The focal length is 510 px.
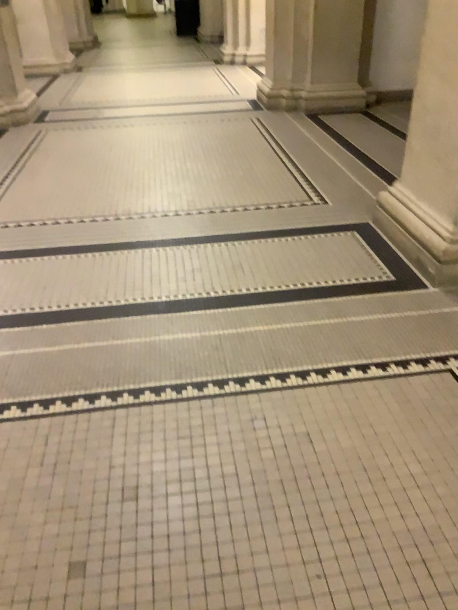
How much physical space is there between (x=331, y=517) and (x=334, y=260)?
1.59 m

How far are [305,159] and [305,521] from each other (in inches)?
137

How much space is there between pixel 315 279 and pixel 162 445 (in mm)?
1268

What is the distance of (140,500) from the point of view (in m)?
1.51

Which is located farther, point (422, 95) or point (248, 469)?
point (422, 95)

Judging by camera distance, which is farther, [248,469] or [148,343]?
[148,343]

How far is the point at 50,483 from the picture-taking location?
1.57m

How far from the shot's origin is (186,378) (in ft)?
6.47

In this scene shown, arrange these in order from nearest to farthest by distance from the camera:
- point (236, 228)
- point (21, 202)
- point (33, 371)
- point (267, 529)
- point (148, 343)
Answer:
point (267, 529) → point (33, 371) → point (148, 343) → point (236, 228) → point (21, 202)

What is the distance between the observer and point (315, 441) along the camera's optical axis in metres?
1.69

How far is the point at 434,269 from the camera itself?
98.3 inches

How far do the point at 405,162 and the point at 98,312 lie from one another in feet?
5.96

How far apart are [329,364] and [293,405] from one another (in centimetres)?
27

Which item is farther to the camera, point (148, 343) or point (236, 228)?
point (236, 228)

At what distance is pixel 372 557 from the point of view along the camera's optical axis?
1.34m

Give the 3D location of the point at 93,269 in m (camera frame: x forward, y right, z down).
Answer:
(2.76, -0.73, -0.16)

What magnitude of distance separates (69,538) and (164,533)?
26cm

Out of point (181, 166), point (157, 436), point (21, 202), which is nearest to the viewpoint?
point (157, 436)

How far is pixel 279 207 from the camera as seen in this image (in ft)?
11.4

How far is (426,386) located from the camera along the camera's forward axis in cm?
190

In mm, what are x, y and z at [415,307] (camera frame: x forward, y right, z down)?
(2352, 859, 41)

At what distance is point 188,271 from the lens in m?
2.69

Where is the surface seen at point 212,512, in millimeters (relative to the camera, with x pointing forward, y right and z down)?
(1470, -45, 615)
